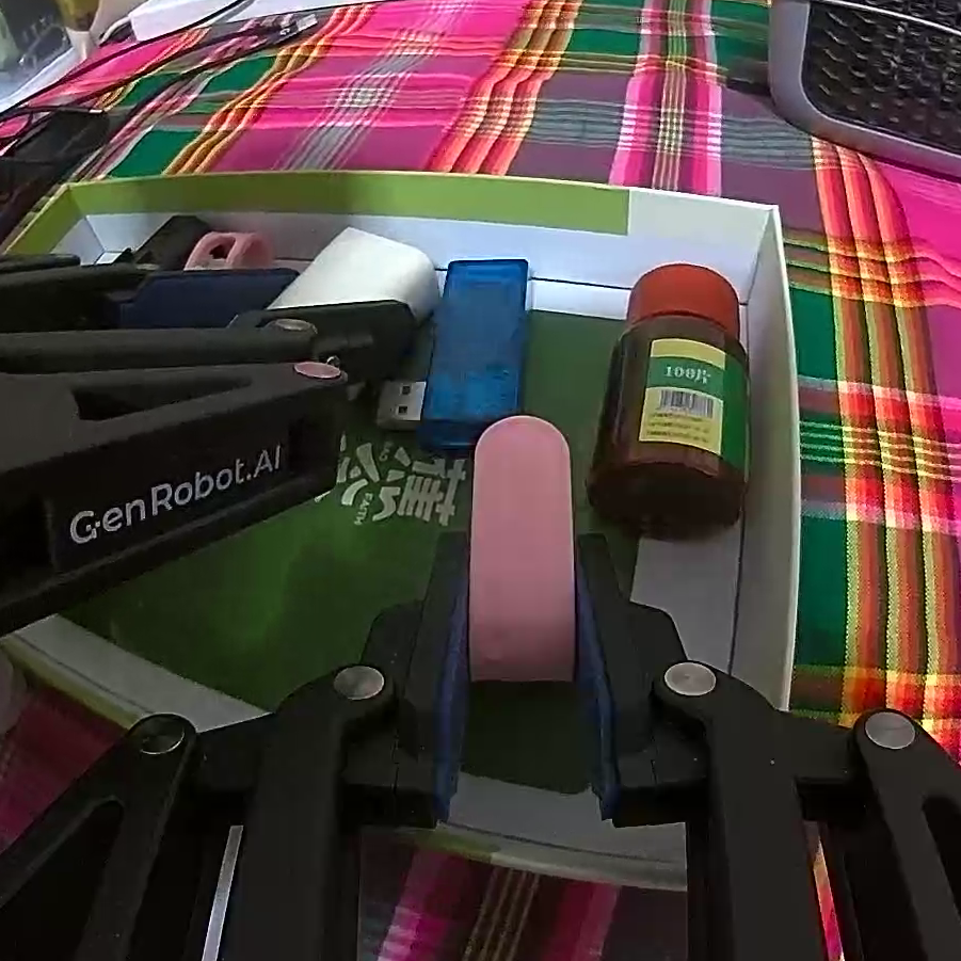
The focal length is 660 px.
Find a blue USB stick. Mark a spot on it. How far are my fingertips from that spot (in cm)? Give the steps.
Where the fingertips would meet: at (519, 571), depth ~ 12.9 cm
Blue USB stick: at (474, 389), depth ~ 14.4 cm
Ahead = object depth - fingertip depth = 14.4 - 12.9 = 1.5 cm
Right of the fingertips ~ -1.0 cm
Down from the fingertips ~ -3.7 cm
Total distance = sqrt(ahead**2 + right**2 + down**2) = sqrt(1.5**2 + (-1.0)**2 + (-3.7)**2) = 4.1 cm
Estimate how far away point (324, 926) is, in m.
0.041
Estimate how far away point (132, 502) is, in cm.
6.3
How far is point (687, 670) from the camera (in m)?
0.077
